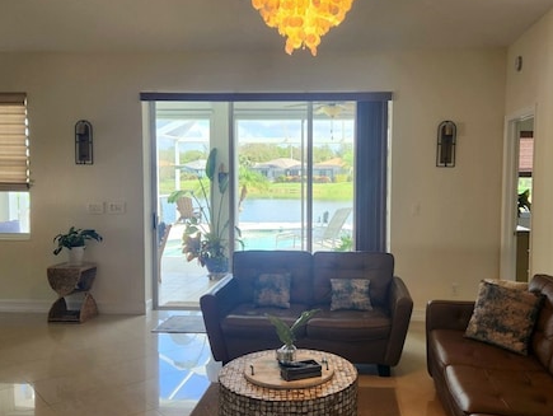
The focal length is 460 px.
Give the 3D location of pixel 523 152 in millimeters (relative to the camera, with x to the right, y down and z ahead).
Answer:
(2902, -658, 5209)

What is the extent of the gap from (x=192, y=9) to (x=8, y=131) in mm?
2636

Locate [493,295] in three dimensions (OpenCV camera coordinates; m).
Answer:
(1.43, 0.58, 2.94)

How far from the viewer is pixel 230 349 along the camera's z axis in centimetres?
354

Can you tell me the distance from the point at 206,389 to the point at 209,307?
0.57 m

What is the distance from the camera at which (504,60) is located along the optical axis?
445 cm

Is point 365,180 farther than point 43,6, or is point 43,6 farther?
point 365,180

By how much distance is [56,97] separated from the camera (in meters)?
5.20

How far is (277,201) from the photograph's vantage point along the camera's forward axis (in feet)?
17.5

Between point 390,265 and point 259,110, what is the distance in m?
2.40

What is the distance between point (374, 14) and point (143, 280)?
140 inches

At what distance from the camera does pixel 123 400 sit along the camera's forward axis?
3.24 metres

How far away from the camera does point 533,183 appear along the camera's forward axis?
379 centimetres

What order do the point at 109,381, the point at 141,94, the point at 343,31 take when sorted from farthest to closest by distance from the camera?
1. the point at 141,94
2. the point at 343,31
3. the point at 109,381

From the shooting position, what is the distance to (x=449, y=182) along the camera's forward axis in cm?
461

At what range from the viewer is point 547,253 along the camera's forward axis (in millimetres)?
3514

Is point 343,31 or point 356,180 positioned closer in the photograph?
point 343,31

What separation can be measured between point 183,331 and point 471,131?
3.48 metres

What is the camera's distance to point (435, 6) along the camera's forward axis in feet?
12.3

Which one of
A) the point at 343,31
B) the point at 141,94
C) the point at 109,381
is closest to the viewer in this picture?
the point at 109,381

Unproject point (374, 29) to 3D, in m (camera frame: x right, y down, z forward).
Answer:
(0.90, -1.63, 4.18)

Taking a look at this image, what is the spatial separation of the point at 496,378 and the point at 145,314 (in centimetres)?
378
